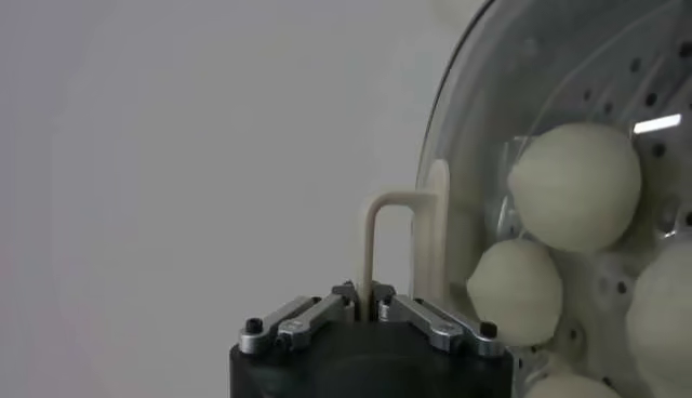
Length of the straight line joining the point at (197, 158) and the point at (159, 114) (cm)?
about 8.6cm
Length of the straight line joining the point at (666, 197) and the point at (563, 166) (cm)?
about 4.7cm
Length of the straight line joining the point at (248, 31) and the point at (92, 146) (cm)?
about 27.9cm
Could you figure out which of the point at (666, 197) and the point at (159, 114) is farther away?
the point at (159, 114)
